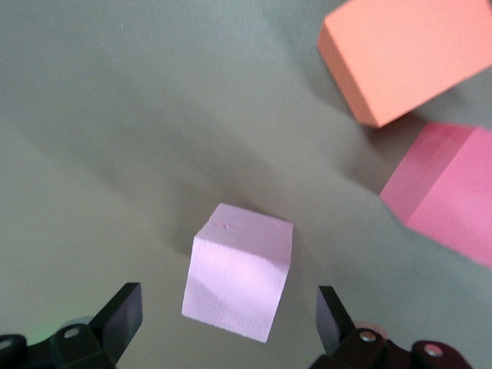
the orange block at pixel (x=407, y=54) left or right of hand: Right.
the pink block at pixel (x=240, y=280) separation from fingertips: 2 cm.
